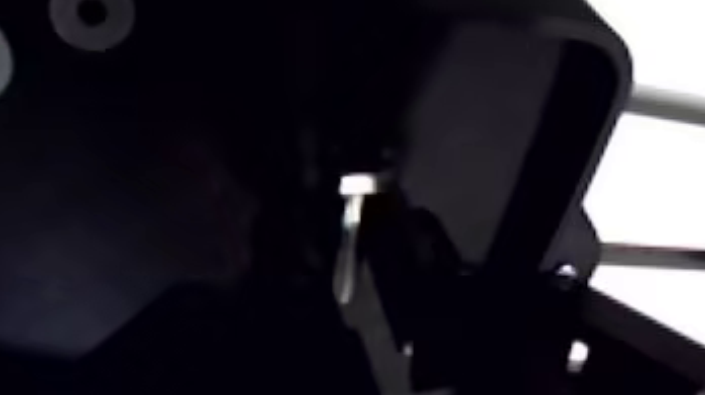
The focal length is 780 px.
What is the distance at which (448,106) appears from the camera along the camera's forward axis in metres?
0.18

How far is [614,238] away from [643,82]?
50 millimetres

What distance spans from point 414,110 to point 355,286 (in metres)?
0.05

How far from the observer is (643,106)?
19.5cm

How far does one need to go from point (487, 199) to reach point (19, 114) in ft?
0.37

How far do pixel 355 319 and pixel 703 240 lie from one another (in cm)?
11.3

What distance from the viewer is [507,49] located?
17.1 centimetres

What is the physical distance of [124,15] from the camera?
14.8 centimetres

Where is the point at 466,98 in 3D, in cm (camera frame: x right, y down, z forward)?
(2.6, -2.2, 17.6)

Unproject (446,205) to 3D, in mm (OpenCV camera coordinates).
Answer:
(23, 2, 193)

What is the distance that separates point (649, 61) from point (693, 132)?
30mm

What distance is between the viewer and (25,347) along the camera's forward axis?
0.20 m

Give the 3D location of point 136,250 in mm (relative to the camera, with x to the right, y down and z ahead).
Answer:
(-53, 13, 187)

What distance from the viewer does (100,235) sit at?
0.18m

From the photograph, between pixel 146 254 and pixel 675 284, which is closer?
pixel 146 254

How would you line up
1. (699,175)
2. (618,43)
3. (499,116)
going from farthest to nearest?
(699,175) → (499,116) → (618,43)

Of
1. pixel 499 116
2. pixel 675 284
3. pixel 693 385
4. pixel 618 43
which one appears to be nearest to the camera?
pixel 693 385

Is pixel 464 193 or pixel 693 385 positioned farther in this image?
pixel 464 193

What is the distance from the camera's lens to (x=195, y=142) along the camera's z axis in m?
0.17

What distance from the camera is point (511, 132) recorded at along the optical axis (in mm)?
184

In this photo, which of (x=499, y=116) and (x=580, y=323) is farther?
(x=499, y=116)

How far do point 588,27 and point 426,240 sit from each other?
5.6 cm

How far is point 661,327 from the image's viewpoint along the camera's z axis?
0.13 metres
